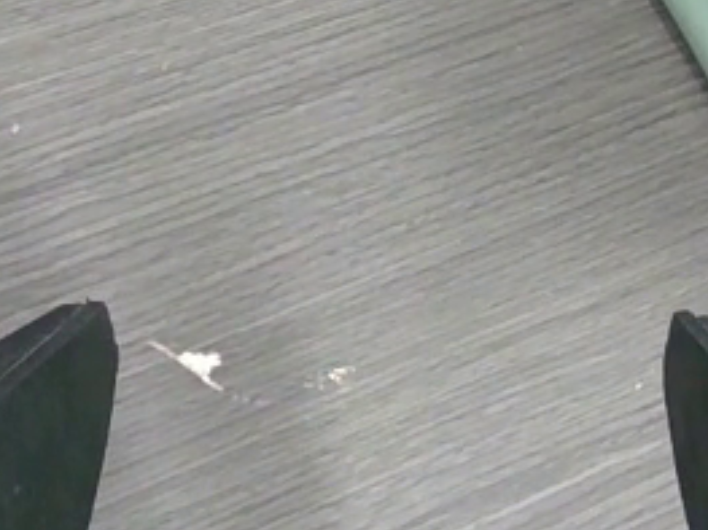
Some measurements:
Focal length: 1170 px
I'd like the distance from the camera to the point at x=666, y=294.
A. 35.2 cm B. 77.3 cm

A. 35.2 cm

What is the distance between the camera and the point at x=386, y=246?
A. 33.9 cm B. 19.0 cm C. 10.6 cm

A. 33.9 cm

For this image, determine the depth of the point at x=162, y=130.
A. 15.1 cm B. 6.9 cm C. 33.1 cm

C. 33.1 cm

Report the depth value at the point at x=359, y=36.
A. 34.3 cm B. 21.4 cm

A. 34.3 cm

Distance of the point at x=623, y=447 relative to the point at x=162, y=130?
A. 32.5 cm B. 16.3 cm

B. 16.3 cm

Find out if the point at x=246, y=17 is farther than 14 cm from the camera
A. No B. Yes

B. Yes

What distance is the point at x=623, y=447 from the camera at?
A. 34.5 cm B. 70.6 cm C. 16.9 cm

A. 34.5 cm

